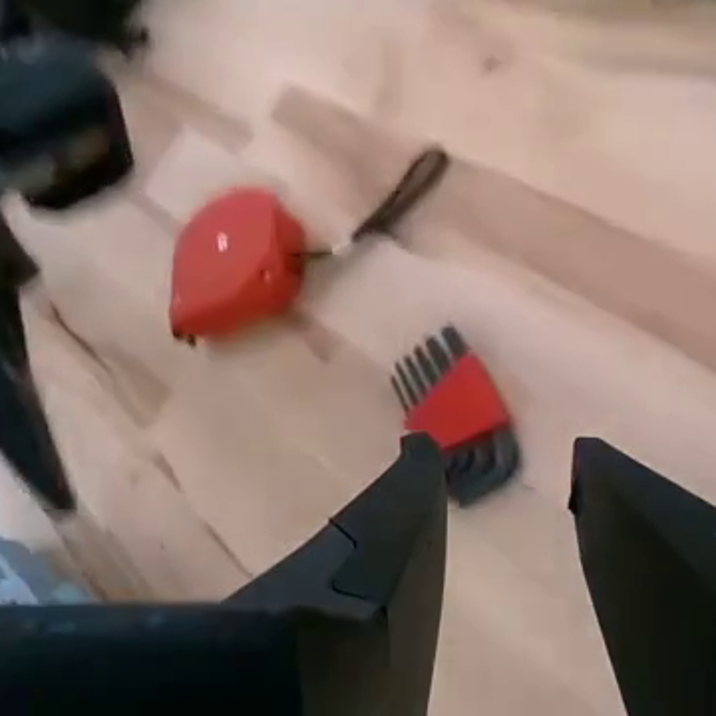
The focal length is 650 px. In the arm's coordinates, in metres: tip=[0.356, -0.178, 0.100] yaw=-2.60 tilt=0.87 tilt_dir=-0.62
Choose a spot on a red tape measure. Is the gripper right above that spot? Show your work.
Red tape measure: at (239, 259)
Spot straight below the gripper: (632, 545)
Offset right in the picture ≈ -0.141 m
Offset up in the picture ≈ 0.119 m
Picture right, in the arm's axes = (cos(yaw), sin(yaw)) = (cos(-2.60), sin(-2.60)) = (-0.857, -0.516)
Picture up, in the arm's axes = (-sin(yaw), cos(yaw)) = (0.516, -0.857)
Move = offset right × picture right + offset up × picture up = -0.141 × (-0.857, -0.516) + 0.119 × (0.516, -0.857) = (0.182, -0.029) m
New position = tip + move = (0.356, -0.178) + (0.182, -0.029) = (0.538, -0.207) m
Length of the move = √(0.182² + (-0.029)²) = 0.184 m
Lined up (within 0.02 m)? 0.184 ≥ 0.02, so no
